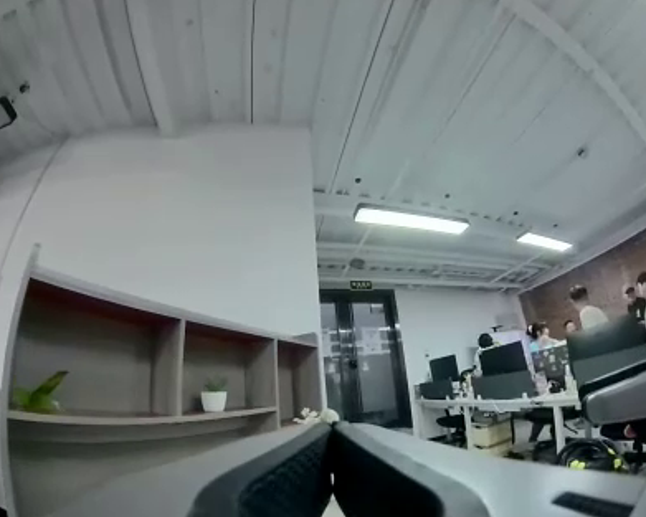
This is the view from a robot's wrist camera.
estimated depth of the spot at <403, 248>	3.3 meters
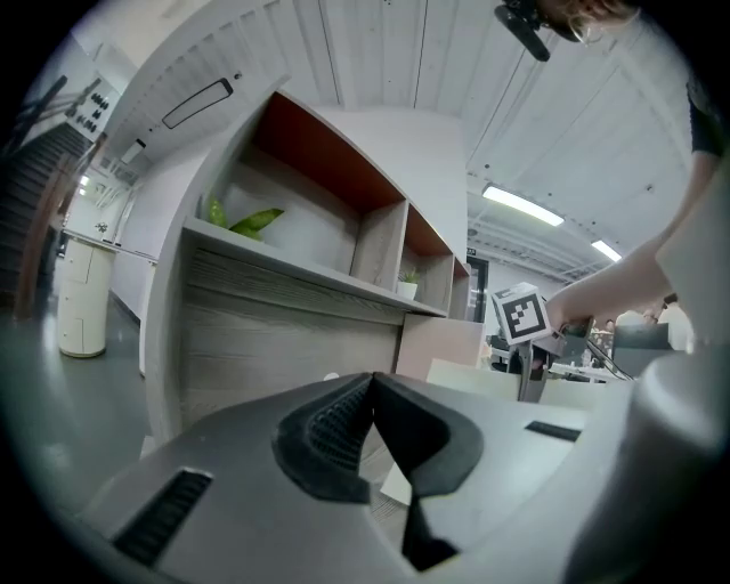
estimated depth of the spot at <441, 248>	0.5 meters
